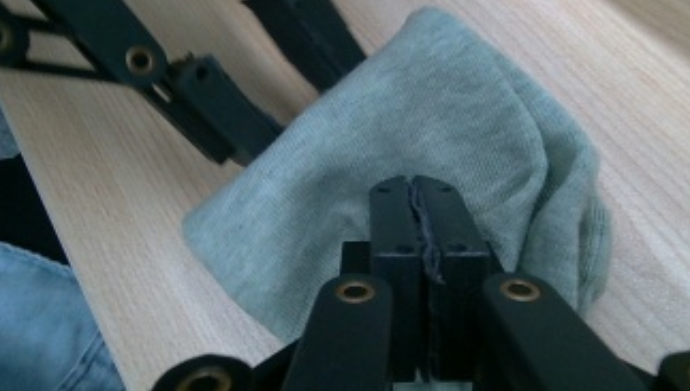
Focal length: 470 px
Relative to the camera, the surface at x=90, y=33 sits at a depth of 86mm.
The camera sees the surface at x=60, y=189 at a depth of 151mm.
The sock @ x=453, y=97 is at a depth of 94mm.
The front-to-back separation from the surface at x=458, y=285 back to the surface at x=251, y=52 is 92mm.
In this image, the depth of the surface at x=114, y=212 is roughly 144mm.
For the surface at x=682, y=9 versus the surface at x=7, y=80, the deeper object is the surface at x=7, y=80.
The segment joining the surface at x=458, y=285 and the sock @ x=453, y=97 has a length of 45mm.
